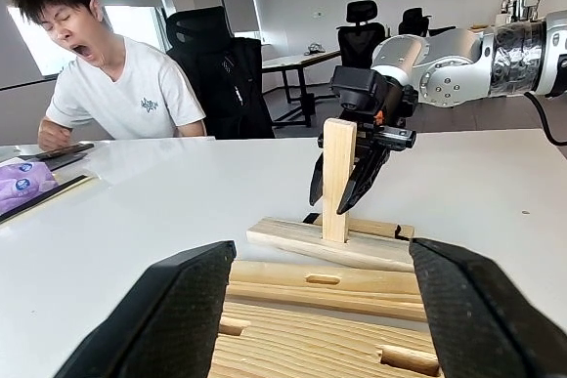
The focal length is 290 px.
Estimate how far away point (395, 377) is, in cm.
17.4
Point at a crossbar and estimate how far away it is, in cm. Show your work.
Location: (337, 175)
Edges: (332, 242), (341, 119)
Size in pixels = sqrt((341 - 332)^2 + (242 - 119)^2) = 123 px
True size ≈ 12.2 cm
Depth = focal length * true size / size in pixels = 290 * 12.2 / 123 = 28.8 cm
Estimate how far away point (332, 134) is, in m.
0.263
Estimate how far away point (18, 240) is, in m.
0.441
